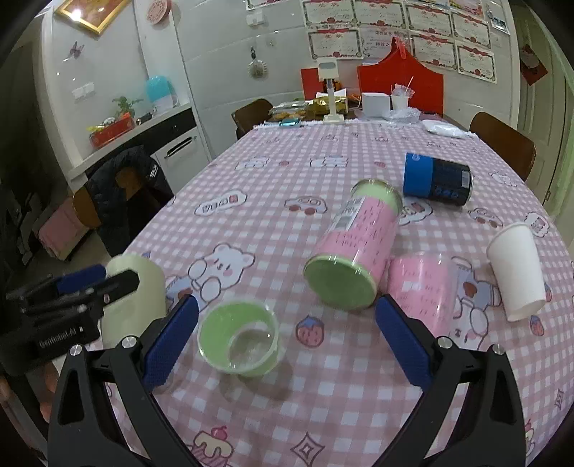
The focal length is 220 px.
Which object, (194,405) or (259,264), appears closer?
(194,405)

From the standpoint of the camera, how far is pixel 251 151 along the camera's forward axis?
55.5 centimetres

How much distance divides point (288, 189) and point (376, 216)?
0.686 ft

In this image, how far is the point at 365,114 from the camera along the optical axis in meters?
0.705

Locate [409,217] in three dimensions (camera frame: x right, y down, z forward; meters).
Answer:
(0.171, -0.024, 0.275)

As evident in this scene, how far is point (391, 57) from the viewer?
64.1 cm

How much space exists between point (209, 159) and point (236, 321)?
155.3 centimetres

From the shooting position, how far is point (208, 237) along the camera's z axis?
0.309m

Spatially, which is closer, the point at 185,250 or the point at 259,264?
the point at 259,264

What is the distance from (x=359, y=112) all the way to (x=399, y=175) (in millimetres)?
520

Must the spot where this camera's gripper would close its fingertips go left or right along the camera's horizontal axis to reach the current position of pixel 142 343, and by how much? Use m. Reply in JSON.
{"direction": "left", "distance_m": 0.058}

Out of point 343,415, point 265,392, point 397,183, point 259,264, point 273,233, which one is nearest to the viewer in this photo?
point 343,415

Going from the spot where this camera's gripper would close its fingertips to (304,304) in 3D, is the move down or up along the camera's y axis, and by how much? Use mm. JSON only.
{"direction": "down", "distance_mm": 32}

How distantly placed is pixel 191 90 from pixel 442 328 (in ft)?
5.452

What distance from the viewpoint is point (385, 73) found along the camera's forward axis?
2.332 feet

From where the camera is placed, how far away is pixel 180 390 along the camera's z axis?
151 millimetres

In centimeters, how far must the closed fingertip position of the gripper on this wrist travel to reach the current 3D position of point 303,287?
9.8

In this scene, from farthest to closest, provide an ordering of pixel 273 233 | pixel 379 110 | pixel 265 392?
pixel 379 110, pixel 273 233, pixel 265 392

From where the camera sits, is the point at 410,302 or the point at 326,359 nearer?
the point at 410,302

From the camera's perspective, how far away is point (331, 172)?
0.398 meters

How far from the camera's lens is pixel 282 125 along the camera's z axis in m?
0.681

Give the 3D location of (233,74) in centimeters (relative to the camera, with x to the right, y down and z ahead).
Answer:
(-31.7, -96.3, 105.3)

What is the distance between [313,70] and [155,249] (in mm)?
1012

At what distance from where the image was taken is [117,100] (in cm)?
85.2

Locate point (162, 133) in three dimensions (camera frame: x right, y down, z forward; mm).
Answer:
(-730, -597, 1063)

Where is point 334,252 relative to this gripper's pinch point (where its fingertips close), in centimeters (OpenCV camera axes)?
(3.5, -2.3, 3.6)

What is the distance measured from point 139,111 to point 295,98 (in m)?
1.020
